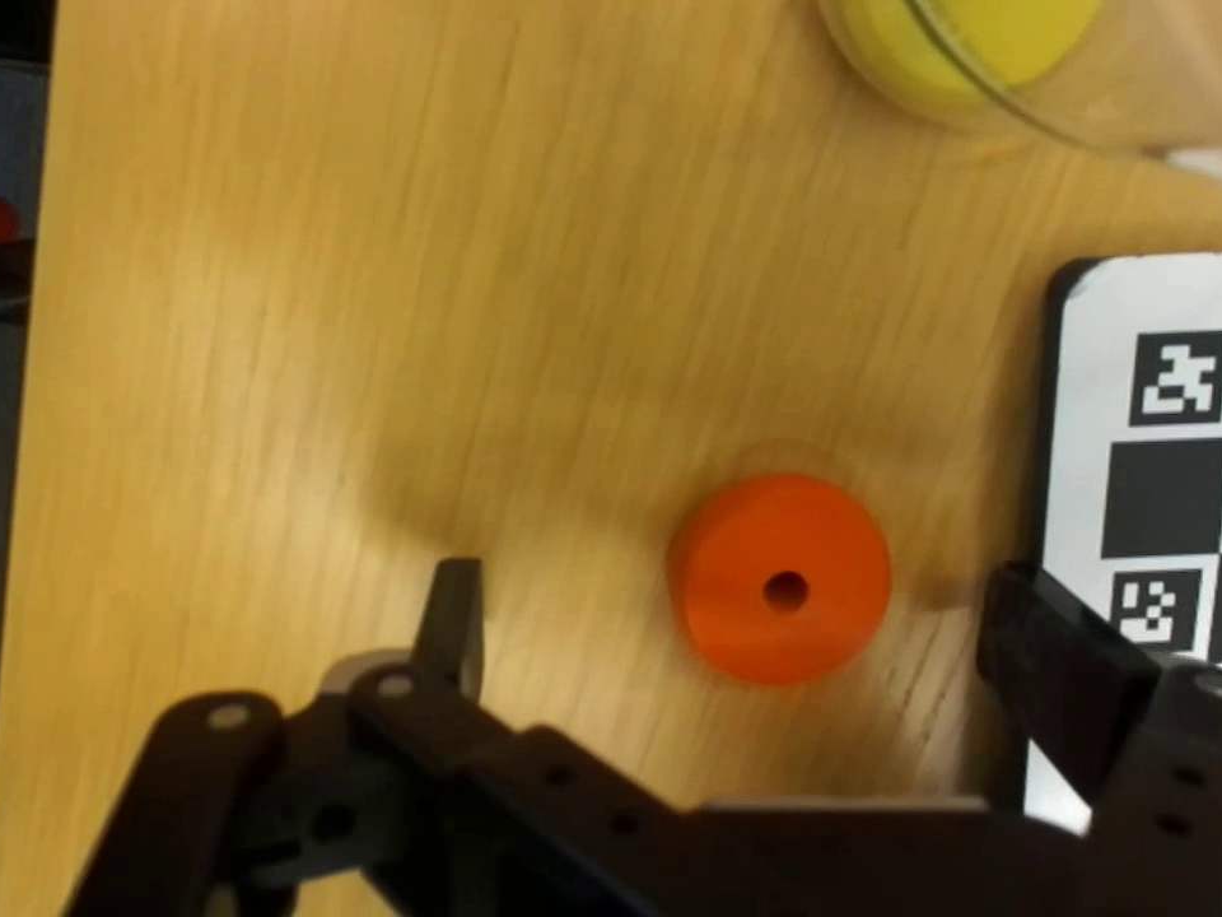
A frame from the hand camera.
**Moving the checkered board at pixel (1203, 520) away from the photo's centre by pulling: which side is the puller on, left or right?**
Right

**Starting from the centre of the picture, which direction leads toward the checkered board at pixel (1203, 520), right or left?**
Right

